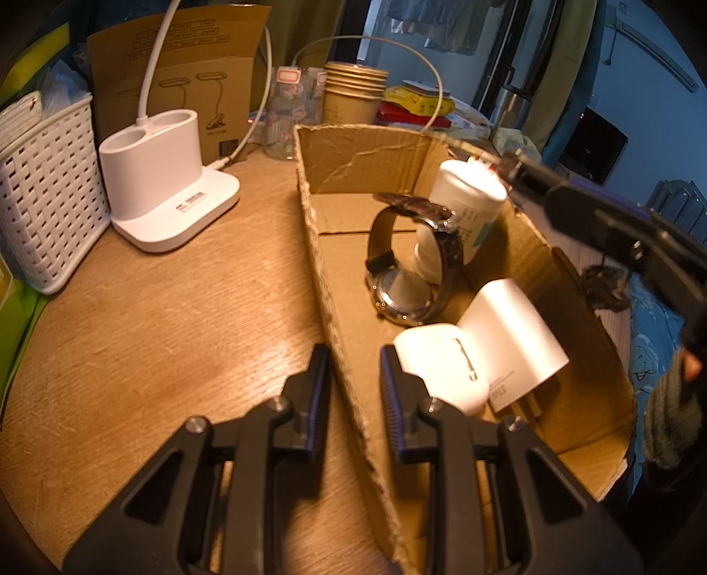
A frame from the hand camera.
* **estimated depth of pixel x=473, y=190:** 0.122 meters
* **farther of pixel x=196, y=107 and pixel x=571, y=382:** pixel x=196, y=107
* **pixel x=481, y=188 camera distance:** 0.123 meters
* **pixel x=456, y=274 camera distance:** 0.128 meters
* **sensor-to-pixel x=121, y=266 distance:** 0.139 meters
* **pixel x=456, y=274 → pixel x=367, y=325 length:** 0.057 meters
